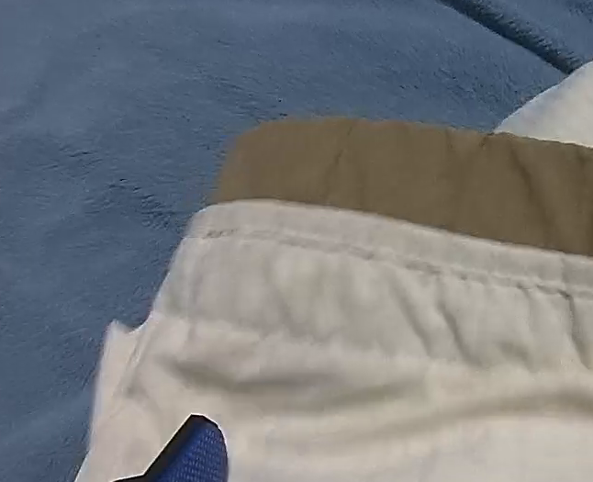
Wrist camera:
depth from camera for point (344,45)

0.22 m.

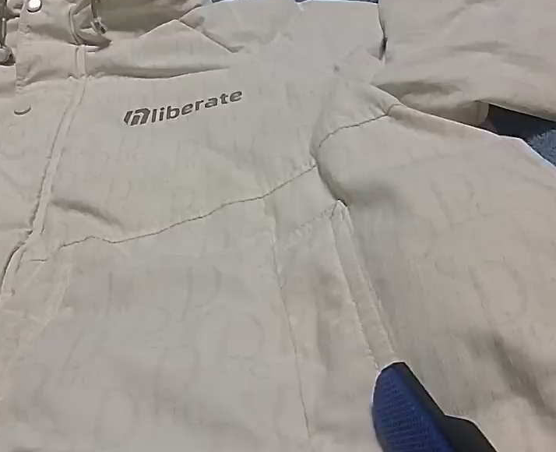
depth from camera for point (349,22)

0.36 m.

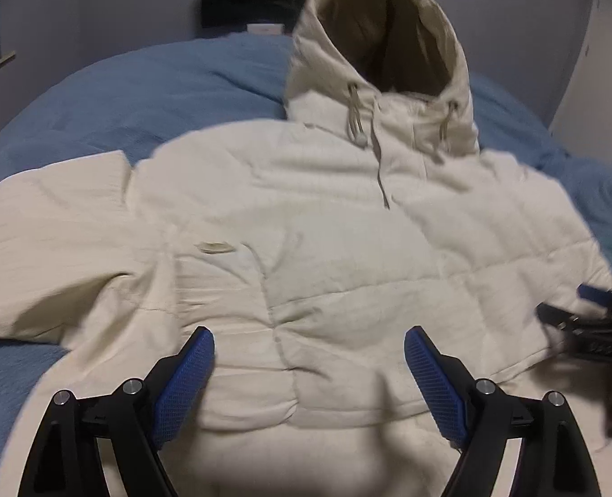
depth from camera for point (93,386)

0.08 m.

